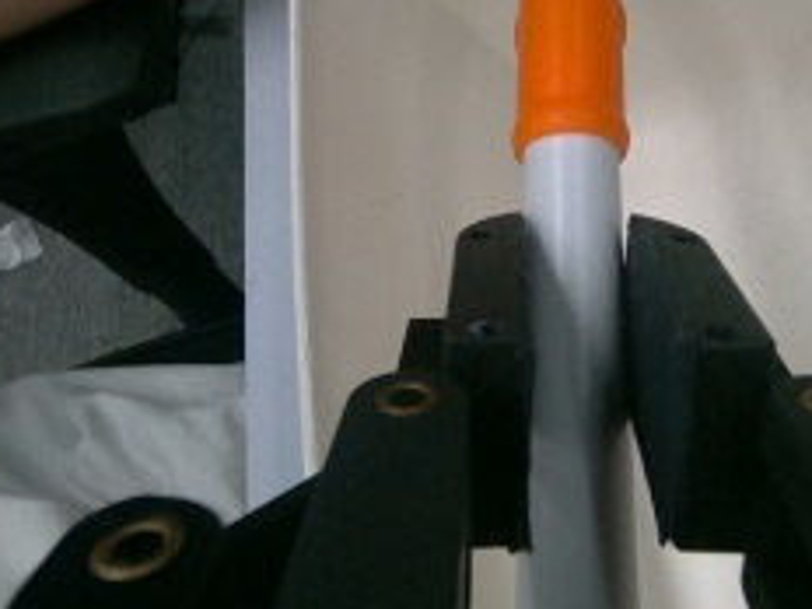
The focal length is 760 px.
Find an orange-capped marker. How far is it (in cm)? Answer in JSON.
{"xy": [568, 26], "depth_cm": 12.1}
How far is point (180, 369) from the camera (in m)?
0.411
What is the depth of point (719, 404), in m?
0.072
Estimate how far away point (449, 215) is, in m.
0.202
